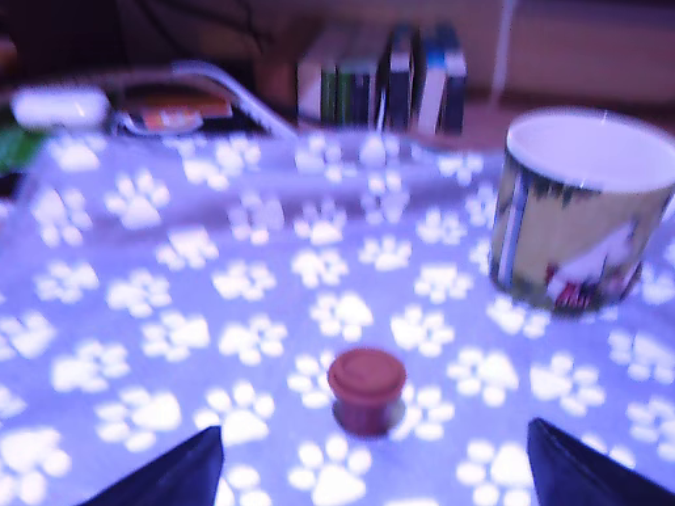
The white-rimmed ceramic cartoon mug — real length? Round it.
Answer:
About 11 cm, I think.
the depth at the small round coffee capsule? Round it.
Answer:
It's 22 cm away.
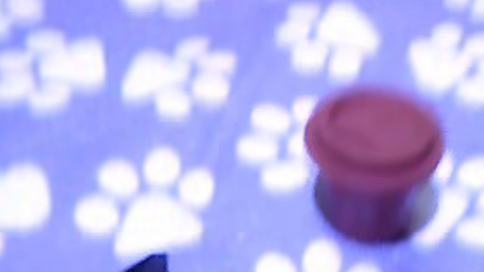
the depth at the reddish-brown round coffee capsule? Round it.
Answer:
It's 16 cm away.
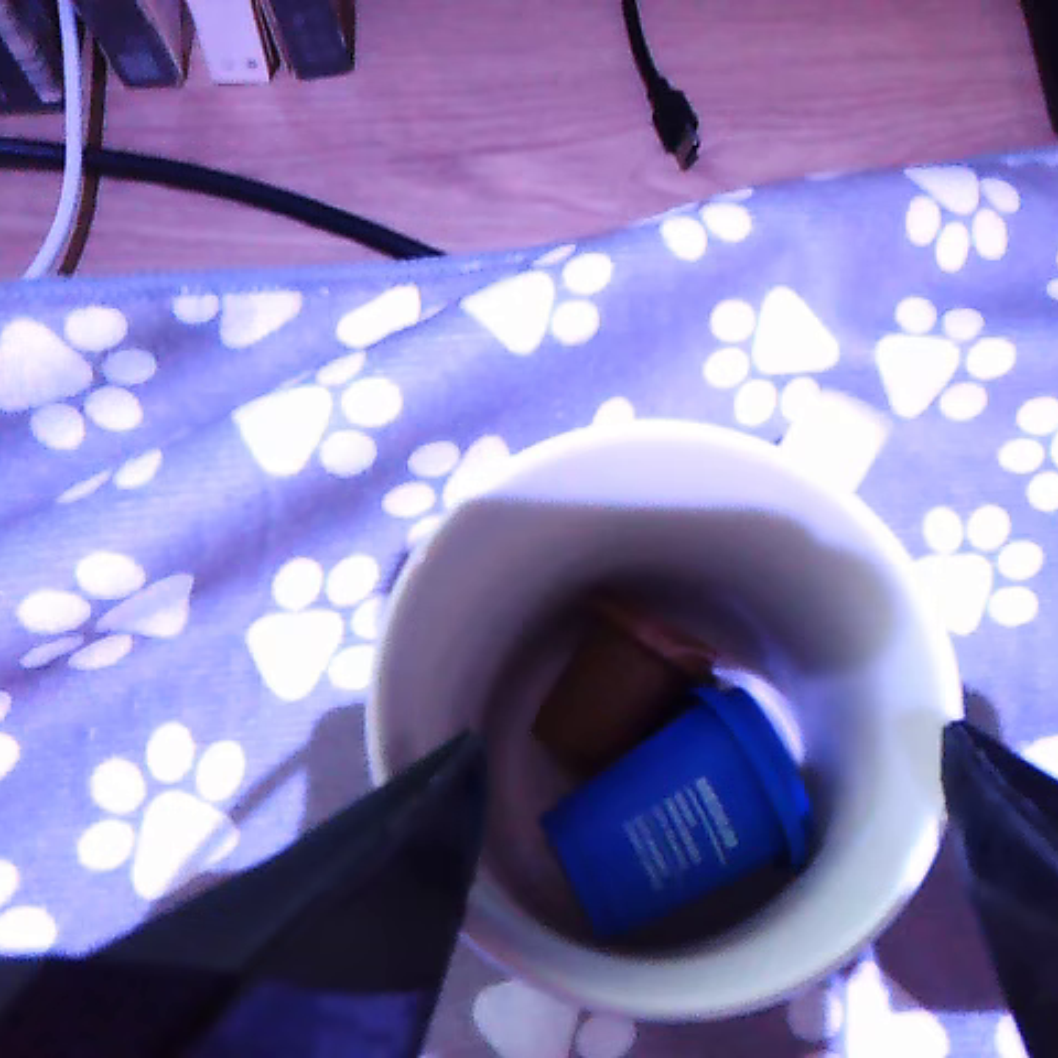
the depth at the brown capsule at pixel (609,695)? Round it.
Answer:
It's 19 cm away.
